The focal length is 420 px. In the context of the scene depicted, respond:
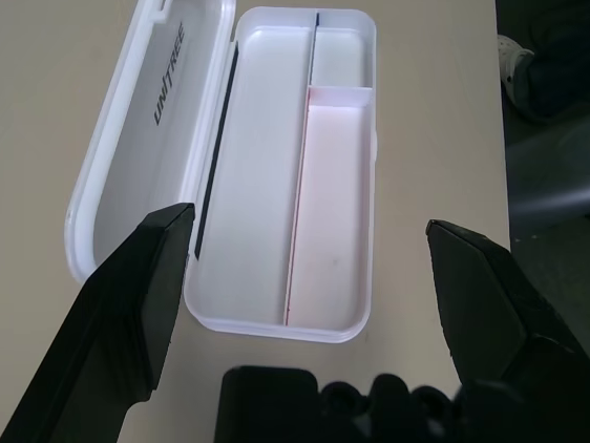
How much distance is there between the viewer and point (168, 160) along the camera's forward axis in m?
0.18

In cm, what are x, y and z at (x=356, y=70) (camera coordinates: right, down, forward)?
(3.6, -9.0, 24.5)

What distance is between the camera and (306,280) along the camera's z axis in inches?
7.73

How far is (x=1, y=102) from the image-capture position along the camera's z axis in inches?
9.85

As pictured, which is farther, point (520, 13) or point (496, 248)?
point (520, 13)

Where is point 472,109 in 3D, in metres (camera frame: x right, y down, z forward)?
(0.101, -0.063, 0.235)

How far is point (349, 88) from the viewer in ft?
0.75

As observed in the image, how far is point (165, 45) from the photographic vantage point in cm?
16.8

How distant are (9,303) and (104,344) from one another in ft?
0.54

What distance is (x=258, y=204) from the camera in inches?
8.30

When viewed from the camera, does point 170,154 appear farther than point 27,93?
No

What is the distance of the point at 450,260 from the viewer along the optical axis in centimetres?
10.9

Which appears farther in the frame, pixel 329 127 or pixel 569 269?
pixel 569 269

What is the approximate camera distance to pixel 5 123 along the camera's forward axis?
243 mm

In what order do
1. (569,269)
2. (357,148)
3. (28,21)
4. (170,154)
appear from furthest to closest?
(569,269) > (28,21) > (357,148) > (170,154)

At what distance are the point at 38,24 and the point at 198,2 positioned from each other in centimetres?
15.5

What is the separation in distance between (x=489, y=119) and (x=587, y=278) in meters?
0.90

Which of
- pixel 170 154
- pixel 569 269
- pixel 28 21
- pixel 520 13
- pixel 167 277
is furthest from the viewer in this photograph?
pixel 520 13

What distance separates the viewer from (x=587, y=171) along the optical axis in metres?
0.36

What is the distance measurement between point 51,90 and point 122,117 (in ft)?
0.54

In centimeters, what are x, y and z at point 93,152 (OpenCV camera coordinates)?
(-5.9, -2.0, 11.9)

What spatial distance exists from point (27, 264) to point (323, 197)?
154 mm

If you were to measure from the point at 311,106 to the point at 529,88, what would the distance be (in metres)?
1.05
